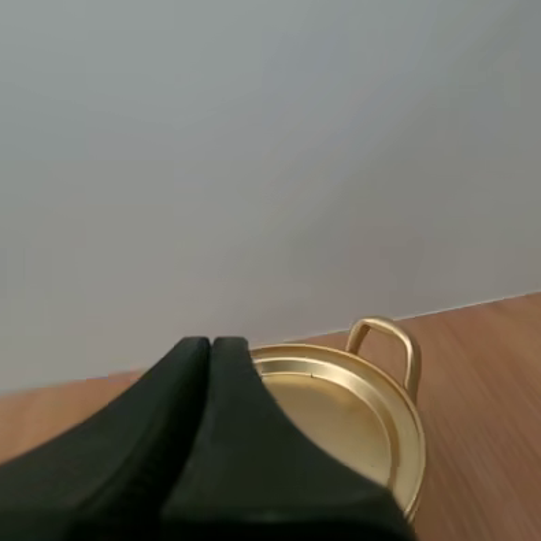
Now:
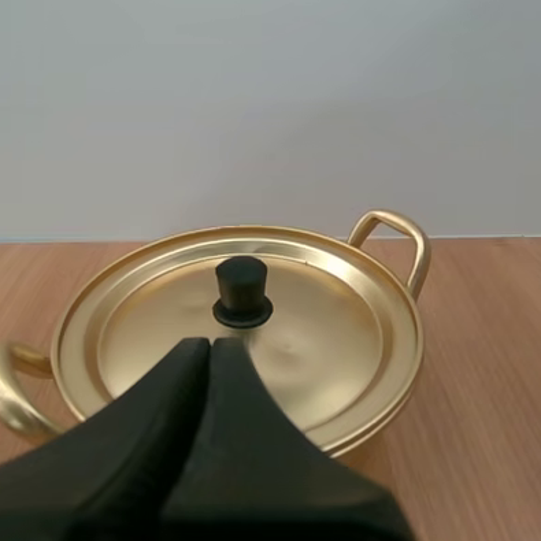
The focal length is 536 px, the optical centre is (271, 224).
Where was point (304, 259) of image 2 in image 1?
[309, 372]
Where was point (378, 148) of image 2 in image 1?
[362, 244]
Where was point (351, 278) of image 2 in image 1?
[353, 385]
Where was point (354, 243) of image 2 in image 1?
[351, 350]
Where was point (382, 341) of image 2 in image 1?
[389, 447]
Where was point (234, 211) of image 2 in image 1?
[242, 323]
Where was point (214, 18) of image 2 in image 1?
[193, 161]
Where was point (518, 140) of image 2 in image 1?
[488, 213]
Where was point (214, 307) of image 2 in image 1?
hidden
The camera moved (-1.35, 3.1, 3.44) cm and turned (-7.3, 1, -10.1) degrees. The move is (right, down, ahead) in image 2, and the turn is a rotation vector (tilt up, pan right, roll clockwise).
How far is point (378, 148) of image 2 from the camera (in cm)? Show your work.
Same point in image 1: (362, 244)
Lens distortion: small
Corrected for the turn = (362, 244) rotated by (7.3, -1, 10.1) degrees = (354, 191)
Parallax in y = 191 - 148 = 43 px
Pixels from centre = 191 - 224 = -33 px
Depth = (focal length * move down - pixels from centre * move ahead) / parallax = (536 * 3.1 - (-33) * 3.44) / 43 = (1661.6 - (-113.52)) / 43 = 1775.12 / 43 = 41.3 cm
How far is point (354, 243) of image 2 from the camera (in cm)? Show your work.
Same point in image 1: (351, 350)
Lens distortion: small
Corrected for the turn = (351, 350) rotated by (7.3, -1, 10.1) degrees = (323, 291)
Parallax in y = 291 - 243 = 48 px
Pixels from centre = 291 - 224 = 67 px
Depth = (focal length * move down - pixels from centre * move ahead) / parallax = (536 * 3.1 - 67 * 3.44) / 48 = (1661.6 - 230.48) / 48 = 1431.12 / 48 = 29.8 cm
